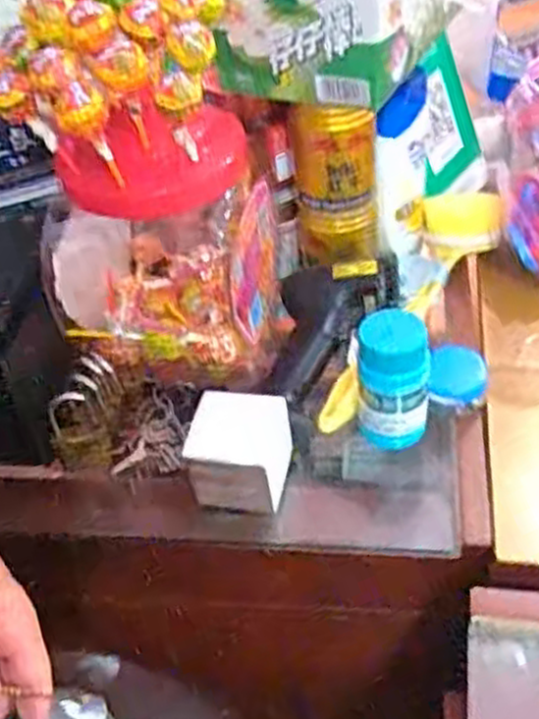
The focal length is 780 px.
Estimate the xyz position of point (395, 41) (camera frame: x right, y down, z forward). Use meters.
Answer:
(0.083, -0.209, 0.510)

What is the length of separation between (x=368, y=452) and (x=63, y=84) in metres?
0.436

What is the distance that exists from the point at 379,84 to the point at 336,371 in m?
0.201

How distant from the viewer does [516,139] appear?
62.5 centimetres

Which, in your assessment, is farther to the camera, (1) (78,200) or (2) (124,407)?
(2) (124,407)

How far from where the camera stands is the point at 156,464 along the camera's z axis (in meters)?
0.558

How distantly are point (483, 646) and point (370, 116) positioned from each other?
0.350 meters

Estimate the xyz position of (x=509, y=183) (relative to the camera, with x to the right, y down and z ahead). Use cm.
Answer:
(20.2, -14.8, 64.8)

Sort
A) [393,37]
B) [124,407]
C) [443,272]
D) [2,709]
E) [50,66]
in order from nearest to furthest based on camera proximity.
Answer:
[2,709] → [50,66] → [393,37] → [124,407] → [443,272]

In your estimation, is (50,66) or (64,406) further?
(64,406)

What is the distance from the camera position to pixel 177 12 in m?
0.423

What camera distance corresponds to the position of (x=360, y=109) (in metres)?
0.532

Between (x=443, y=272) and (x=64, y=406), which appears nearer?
(x=64, y=406)

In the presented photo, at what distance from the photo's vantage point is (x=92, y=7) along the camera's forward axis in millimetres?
413

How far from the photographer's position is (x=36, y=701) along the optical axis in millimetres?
366

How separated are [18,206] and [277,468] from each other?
0.268m

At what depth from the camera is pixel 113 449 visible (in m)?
0.561

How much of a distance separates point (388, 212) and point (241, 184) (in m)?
0.194

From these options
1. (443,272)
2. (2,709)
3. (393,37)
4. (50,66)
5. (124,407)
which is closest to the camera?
(2,709)

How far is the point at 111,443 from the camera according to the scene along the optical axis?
558 mm

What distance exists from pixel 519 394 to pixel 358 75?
0.818 ft

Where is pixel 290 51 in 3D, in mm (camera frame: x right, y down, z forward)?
(14, -205, 520)

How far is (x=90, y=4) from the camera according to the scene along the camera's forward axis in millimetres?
414
